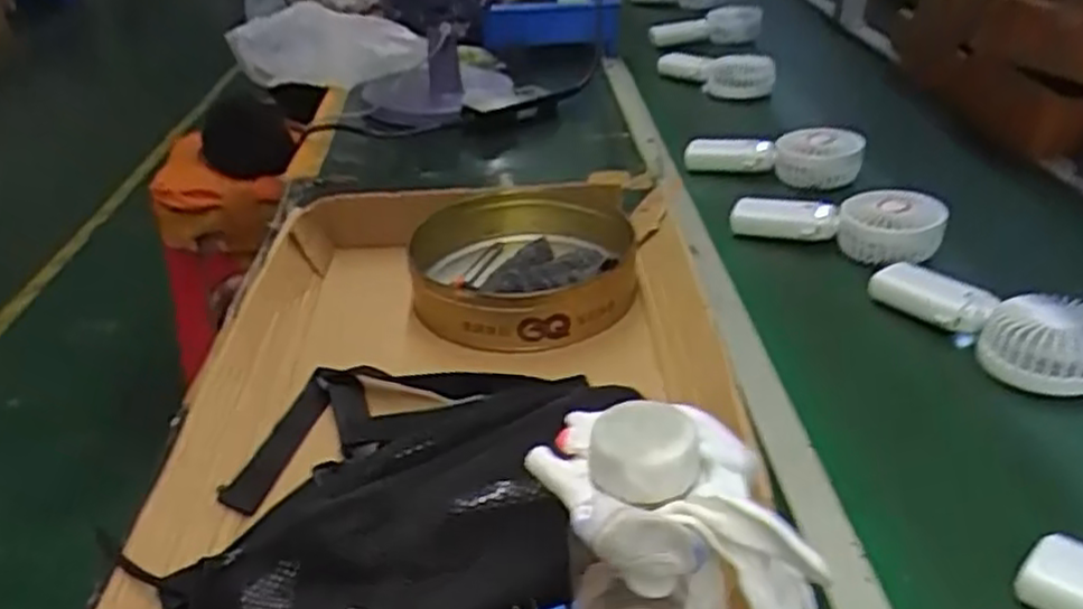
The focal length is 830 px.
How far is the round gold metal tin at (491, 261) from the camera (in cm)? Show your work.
Edge pixels: (409, 271), (636, 271)
Physical span ≈ 19.4 cm
Span in pixels = 636 − 409 = 227 px
Depth = focal length × physical span ÷ span in pixels = 830 × 19.4 ÷ 227 = 70.9 cm
